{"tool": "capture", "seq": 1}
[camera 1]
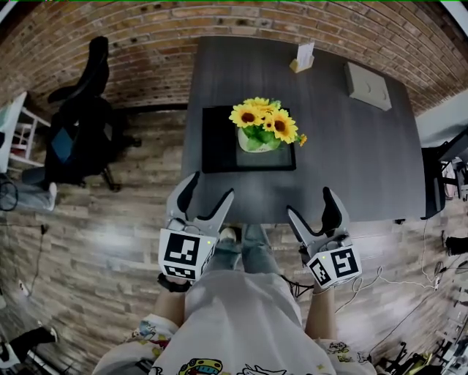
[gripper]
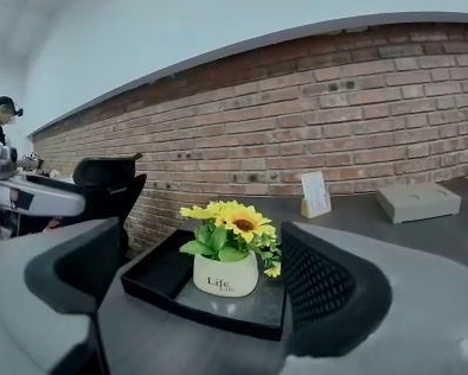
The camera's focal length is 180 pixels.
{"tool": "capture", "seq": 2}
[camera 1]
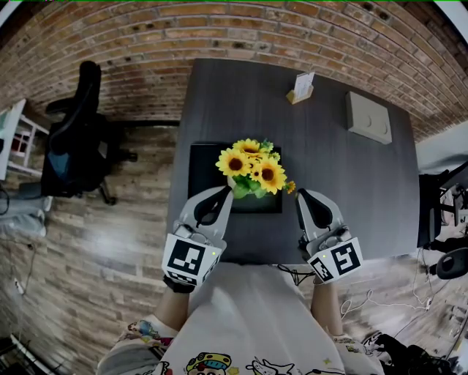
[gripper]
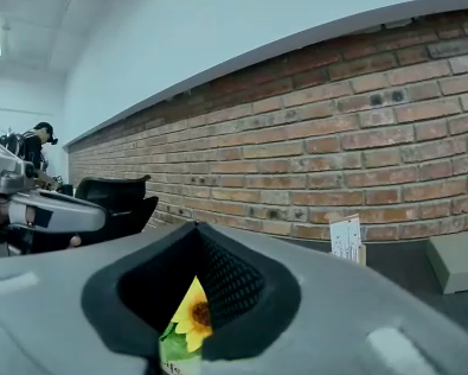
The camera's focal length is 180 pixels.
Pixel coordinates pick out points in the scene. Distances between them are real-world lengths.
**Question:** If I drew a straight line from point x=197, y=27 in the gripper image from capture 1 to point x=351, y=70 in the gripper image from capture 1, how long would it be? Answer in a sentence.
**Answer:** Point x=197, y=27 in the gripper image from capture 1 and point x=351, y=70 in the gripper image from capture 1 are 68.4cm apart.

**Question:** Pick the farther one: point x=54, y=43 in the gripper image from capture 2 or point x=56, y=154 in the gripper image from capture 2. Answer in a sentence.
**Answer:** Of the two, point x=54, y=43 in the gripper image from capture 2 and point x=56, y=154 in the gripper image from capture 2, the farther is point x=56, y=154 in the gripper image from capture 2.

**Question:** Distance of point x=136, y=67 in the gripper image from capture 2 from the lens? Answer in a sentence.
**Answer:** Relative to the camera, point x=136, y=67 in the gripper image from capture 2 sits at a depth of 81.8cm.

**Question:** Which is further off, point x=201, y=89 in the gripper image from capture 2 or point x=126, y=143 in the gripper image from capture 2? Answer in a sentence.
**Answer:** Of point x=201, y=89 in the gripper image from capture 2 and point x=126, y=143 in the gripper image from capture 2, the camera is farther from point x=126, y=143 in the gripper image from capture 2.

